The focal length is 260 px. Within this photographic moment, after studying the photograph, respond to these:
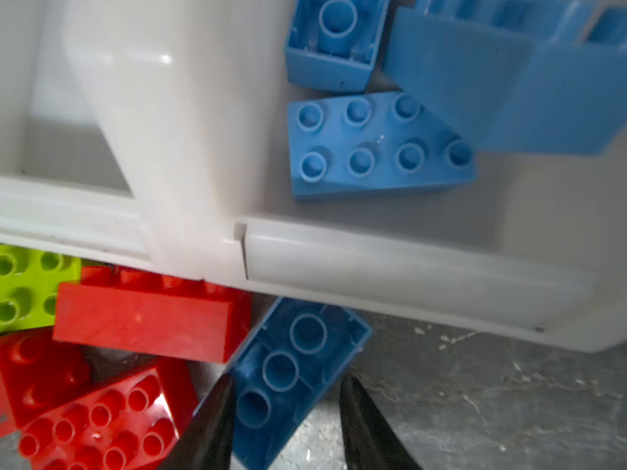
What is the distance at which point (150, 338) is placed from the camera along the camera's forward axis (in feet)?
0.279

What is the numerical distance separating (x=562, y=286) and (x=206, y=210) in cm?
9.1

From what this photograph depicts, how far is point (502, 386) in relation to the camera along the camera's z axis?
114 mm

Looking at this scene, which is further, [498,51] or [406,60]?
[406,60]

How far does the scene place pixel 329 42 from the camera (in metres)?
0.091

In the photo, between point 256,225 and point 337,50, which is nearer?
point 256,225

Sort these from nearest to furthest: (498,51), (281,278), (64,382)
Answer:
1. (498,51)
2. (281,278)
3. (64,382)

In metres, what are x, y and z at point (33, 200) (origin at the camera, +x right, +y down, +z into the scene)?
(-0.086, -0.010, 0.074)

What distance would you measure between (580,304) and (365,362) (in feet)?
0.233

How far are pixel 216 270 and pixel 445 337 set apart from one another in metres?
0.096

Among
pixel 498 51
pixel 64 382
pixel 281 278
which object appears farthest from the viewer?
pixel 64 382

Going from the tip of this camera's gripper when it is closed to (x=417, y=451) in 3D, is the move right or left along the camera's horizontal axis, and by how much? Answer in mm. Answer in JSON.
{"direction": "right", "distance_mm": 52}

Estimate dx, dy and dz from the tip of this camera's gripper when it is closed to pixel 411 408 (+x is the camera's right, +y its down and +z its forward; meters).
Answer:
(0.050, 0.018, 0.020)

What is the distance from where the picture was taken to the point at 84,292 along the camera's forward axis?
0.085 metres

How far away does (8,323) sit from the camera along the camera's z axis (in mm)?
89

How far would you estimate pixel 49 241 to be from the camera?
82 mm

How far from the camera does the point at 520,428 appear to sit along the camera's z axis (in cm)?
11.4

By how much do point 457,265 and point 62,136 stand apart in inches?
6.65

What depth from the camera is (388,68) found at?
0.321 feet

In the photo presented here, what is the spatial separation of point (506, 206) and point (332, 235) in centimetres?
8.5

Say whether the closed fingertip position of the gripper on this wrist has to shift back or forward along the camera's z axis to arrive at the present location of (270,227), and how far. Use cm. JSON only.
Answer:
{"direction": "back", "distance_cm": 2.4}

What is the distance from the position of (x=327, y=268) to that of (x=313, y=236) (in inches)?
0.40

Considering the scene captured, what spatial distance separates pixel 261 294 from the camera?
11.5 cm

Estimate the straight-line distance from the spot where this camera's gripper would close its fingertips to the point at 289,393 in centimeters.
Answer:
0.3

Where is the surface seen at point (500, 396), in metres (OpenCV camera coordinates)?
(0.075, 0.062, 0.114)

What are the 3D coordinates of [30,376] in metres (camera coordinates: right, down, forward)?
(-0.108, 0.050, 0.091)
